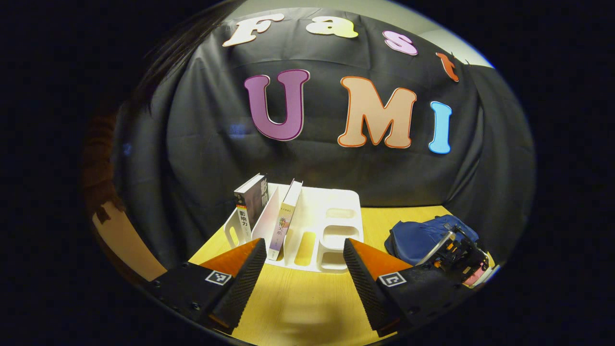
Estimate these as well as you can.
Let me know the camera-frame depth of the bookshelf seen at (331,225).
35.5 cm
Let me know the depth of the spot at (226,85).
44.9 cm
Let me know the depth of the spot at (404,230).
41.8 cm
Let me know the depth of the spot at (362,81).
43.0 cm
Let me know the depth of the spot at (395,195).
65.0 cm
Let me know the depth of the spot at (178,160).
47.8 cm
